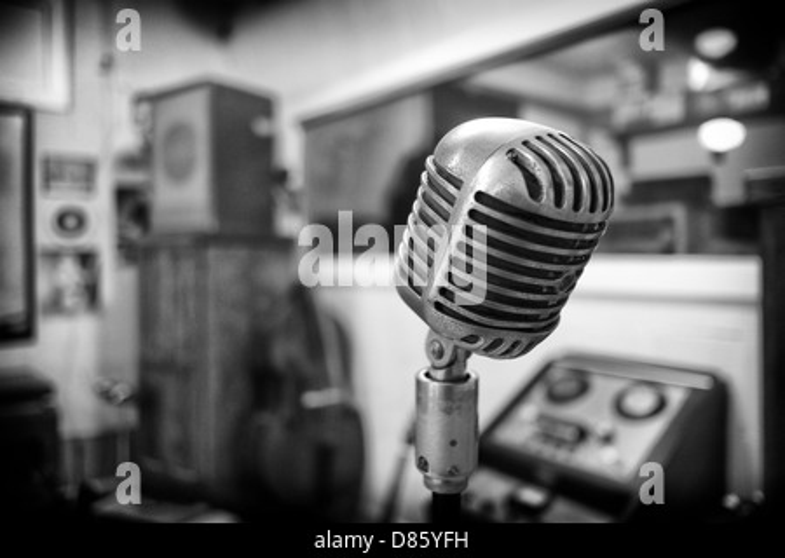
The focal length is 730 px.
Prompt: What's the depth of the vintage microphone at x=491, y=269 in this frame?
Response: 32.3 cm

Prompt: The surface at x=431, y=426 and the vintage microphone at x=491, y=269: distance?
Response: 8.7 cm

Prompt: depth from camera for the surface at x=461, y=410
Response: 35.5 cm

